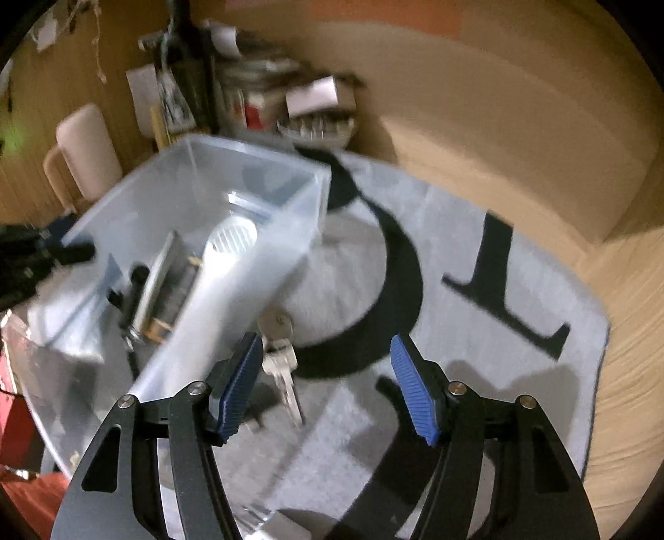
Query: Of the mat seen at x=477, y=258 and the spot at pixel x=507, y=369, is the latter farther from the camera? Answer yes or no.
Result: no
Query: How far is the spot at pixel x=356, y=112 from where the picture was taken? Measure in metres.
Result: Looks like 0.322 m.
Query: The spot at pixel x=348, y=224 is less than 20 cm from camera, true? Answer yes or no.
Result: no
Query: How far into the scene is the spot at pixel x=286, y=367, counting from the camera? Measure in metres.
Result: It's about 0.167 m away.
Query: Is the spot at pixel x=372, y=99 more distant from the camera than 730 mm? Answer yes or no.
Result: no
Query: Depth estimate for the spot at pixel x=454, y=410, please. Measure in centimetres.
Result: Depth: 6.6 cm.
